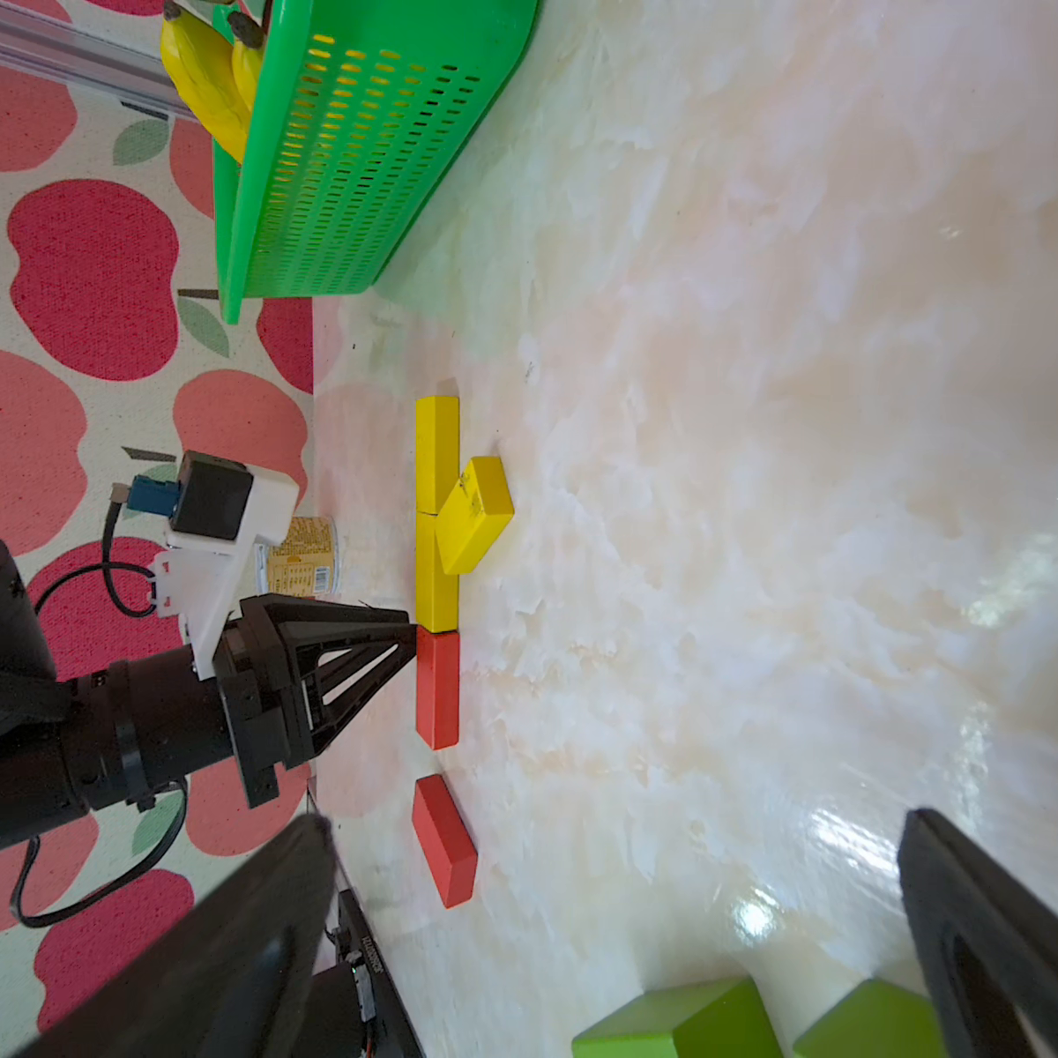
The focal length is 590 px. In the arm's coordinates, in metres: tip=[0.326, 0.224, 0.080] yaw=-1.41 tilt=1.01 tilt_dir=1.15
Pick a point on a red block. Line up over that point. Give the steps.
Red block: at (437, 821)
Spot straight below the gripper: (855, 754)
Gap right in the picture: about -0.247 m
Gap up in the picture: about -0.104 m
Picture right, in the arm's axes = (cos(yaw), sin(yaw)) = (cos(-1.41), sin(-1.41)) = (0.160, -0.987)
Picture up, in the arm's axes = (-sin(yaw), cos(yaw)) = (0.987, 0.160)
Move = gap right * picture right + gap up * picture up = -0.247 * (0.160, -0.987) + (-0.104) * (0.987, 0.160) = (-0.142, 0.227) m
Goal = tip + move = (0.326, 0.224) + (-0.142, 0.227) = (0.184, 0.451) m
Distance to move = sqrt((-0.142)^2 + 0.227^2) = 0.268 m
Lined up to begin with (within 0.02 m)? 0.268 >= 0.02, so no
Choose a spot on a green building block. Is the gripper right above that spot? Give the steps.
Green building block: at (702, 1019)
Spot straight below the gripper: (855, 754)
Gap right in the picture: about -0.031 m
Gap up in the picture: about -0.068 m
Picture right, in the arm's axes = (cos(yaw), sin(yaw)) = (cos(-1.41), sin(-1.41)) = (0.160, -0.987)
Picture up, in the arm's axes = (-sin(yaw), cos(yaw)) = (0.987, 0.160)
Move = gap right * picture right + gap up * picture up = -0.031 * (0.160, -0.987) + (-0.068) * (0.987, 0.160) = (-0.072, 0.020) m
Goal = tip + move = (0.326, 0.224) + (-0.072, 0.020) = (0.254, 0.244) m
Distance to move = sqrt((-0.072)^2 + 0.020^2) = 0.075 m
Lined up (within 0.02 m)? 0.075 >= 0.02, so no
